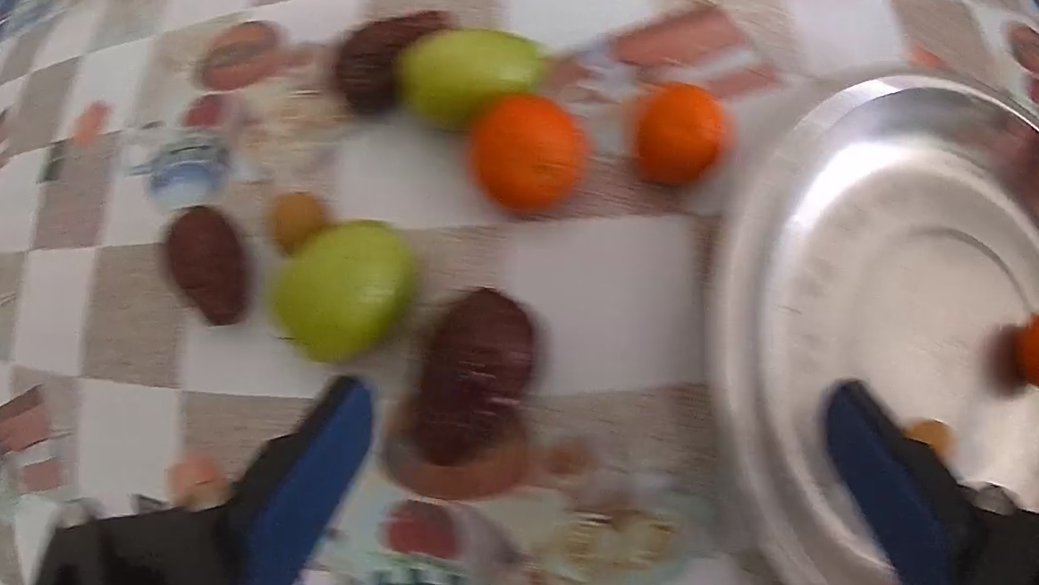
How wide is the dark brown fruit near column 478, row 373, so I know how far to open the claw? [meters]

0.034 meters

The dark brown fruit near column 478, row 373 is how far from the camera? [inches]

5.9 inches

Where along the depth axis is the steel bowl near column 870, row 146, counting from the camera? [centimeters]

20.9 centimeters

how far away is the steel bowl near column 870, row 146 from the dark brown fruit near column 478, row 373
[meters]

0.177 meters

